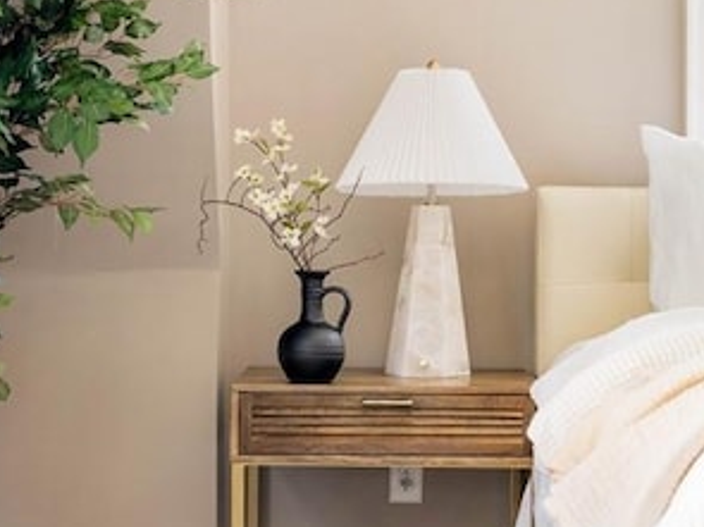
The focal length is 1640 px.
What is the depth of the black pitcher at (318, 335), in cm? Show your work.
Opposite edges: (321, 270), (307, 384)
Actual size ≈ 24.1 cm
Size in the image = √((321 − 307)² + (384 − 270)²) = 115 px
Depth = focal length × actual size ÷ size in the image = 1640 × 24.1 ÷ 115 = 343.7 cm
